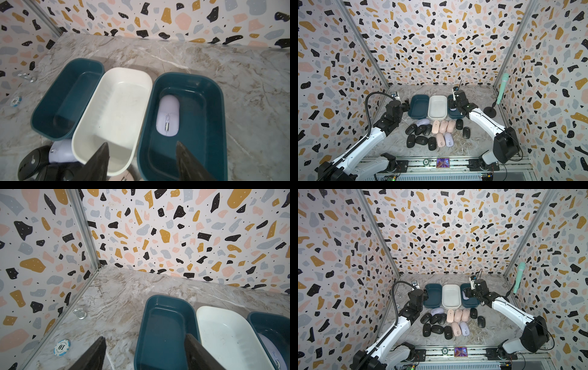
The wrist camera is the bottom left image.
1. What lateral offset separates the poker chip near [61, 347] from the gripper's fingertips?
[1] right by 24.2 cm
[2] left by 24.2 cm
2
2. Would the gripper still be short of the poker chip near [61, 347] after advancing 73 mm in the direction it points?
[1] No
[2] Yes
2
